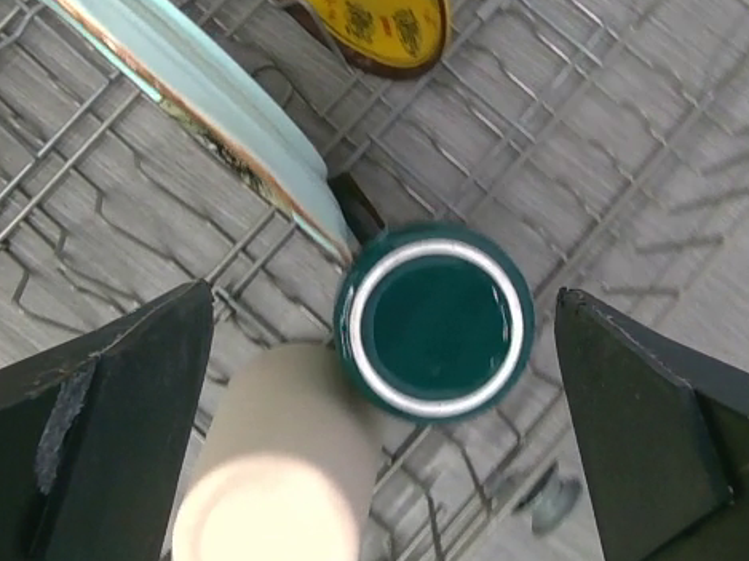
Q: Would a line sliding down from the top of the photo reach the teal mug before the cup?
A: yes
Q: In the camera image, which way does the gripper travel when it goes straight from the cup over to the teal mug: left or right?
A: right
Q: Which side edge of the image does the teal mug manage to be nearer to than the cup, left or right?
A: right
